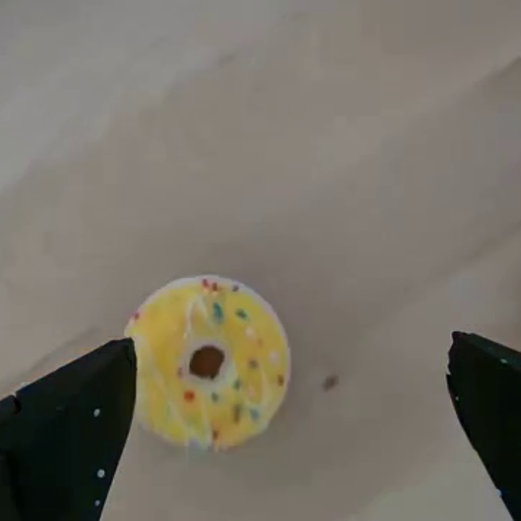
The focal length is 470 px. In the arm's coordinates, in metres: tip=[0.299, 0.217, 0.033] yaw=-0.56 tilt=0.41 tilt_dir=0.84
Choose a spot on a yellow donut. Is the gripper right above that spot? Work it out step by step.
Yellow donut: pixel (204, 327)
Going straight down, the gripper lands at: (265, 330)
Offset right in the picture ≈ -0.020 m
Offset up in the picture ≈ 0.003 m
Picture right, in the arm's axes = (cos(yaw), sin(yaw)) = (cos(-0.56), sin(-0.56)) = (0.847, -0.531)
Picture up, in the arm's axes = (-sin(yaw), cos(yaw)) = (0.531, 0.847)
Move = offset right × picture right + offset up × picture up = -0.020 × (0.847, -0.531) + 0.003 × (0.531, 0.847) = (-0.015, 0.013) m
New position = tip + move = (0.299, 0.217) + (-0.015, 0.013) = (0.284, 0.230) m
Distance to move = √((-0.015)² + 0.013²) = 0.01985 m
Lined up (within 0.02 m)? 0.01985 < 0.02, so yes
